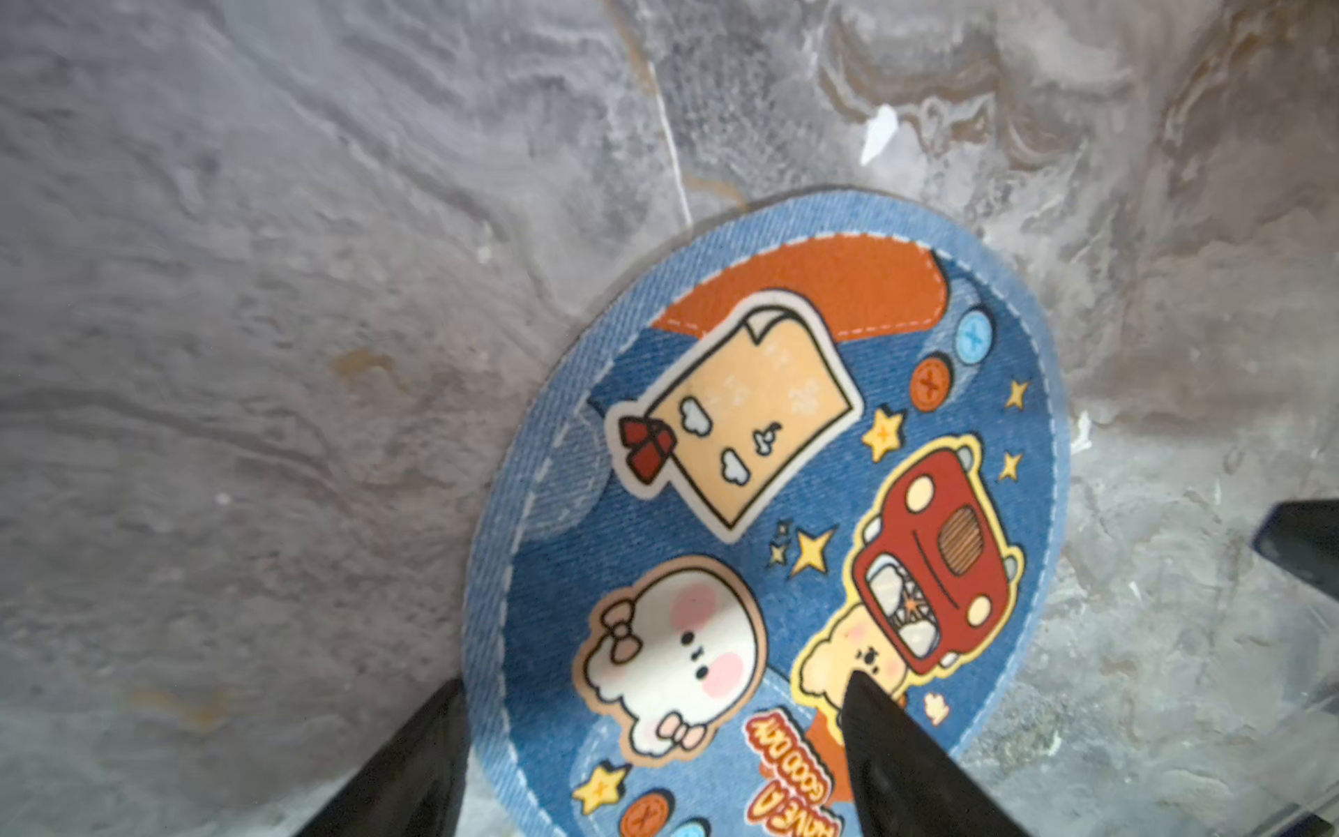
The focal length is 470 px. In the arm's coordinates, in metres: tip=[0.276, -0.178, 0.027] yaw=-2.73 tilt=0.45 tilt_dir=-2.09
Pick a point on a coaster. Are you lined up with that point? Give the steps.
Coaster: at (778, 498)
Spot straight below the gripper: (641, 657)
Offset right in the image ≈ 0.033 m
Offset up in the image ≈ 0.031 m
Image right, in the arm's axes = (cos(yaw), sin(yaw)) = (cos(-2.73), sin(-2.73)) = (-0.916, -0.400)
Image up, in the arm's axes = (-sin(yaw), cos(yaw)) = (0.400, -0.916)
Move = offset right · image right + offset up · image up = 0.033 · (-0.916, -0.400) + 0.031 · (0.400, -0.916) = (-0.018, -0.042) m
Goal = tip + move = (0.276, -0.178) + (-0.018, -0.042) = (0.258, -0.220) m
Length of the move = √((-0.018)² + (-0.042)²) = 0.046 m
Lined up (within 0.02 m)? 0.046 ≥ 0.02, so no
